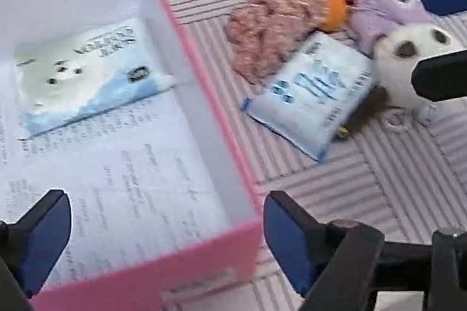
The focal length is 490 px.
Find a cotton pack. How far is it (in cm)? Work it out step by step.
Location: (324, 80)
Endpoints: (281, 67), (350, 115)
Size in pixels = sqrt((350 - 281)**2 + (115 - 67)**2) = 84 px
True size ~ 7.6 cm
Distance = focal length * true size / size in pixels = 490 * 7.6 / 84 = 44.3 cm
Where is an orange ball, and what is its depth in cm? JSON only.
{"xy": [336, 6], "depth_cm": 46.2}
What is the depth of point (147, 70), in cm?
43.7
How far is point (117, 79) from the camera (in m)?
0.437
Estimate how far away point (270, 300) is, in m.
0.324
